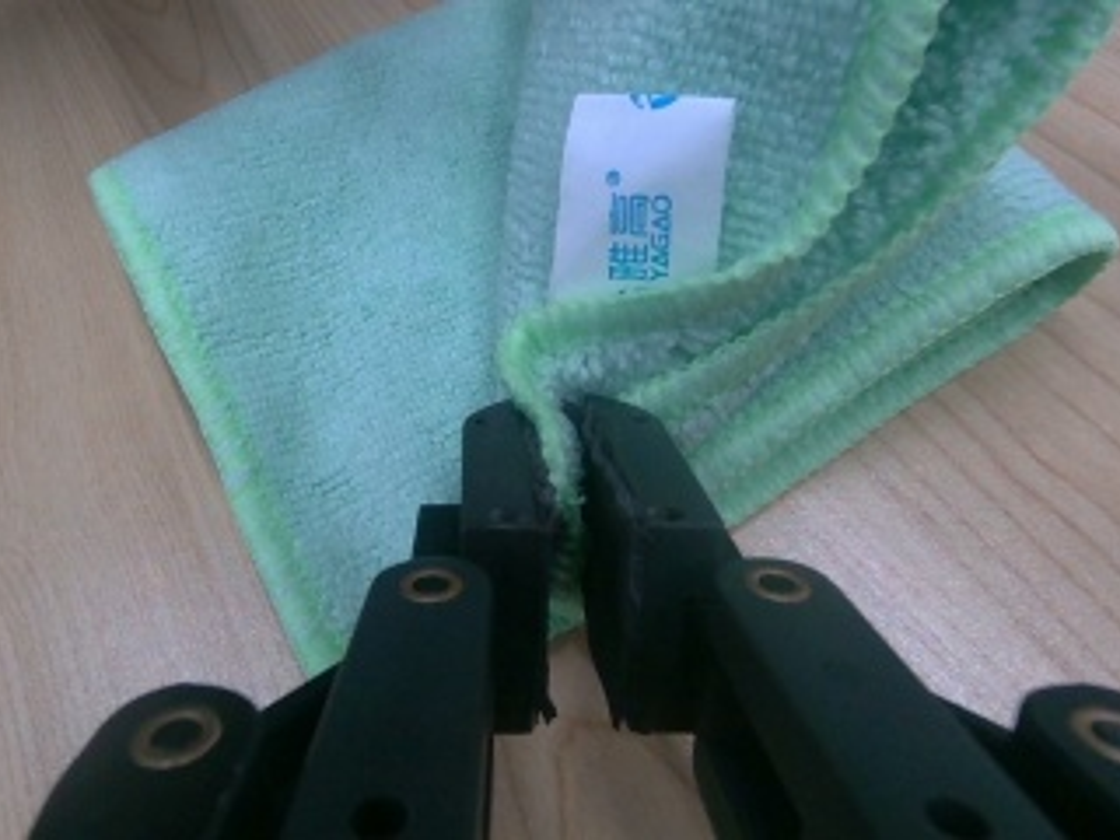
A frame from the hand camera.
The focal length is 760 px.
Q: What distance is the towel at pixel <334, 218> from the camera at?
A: 14.4 cm.
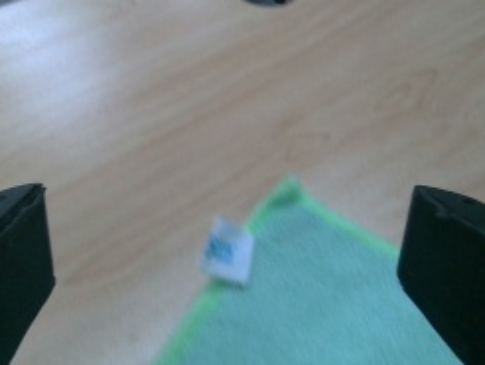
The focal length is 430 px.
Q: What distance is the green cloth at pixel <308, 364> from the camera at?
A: 16.7 cm.
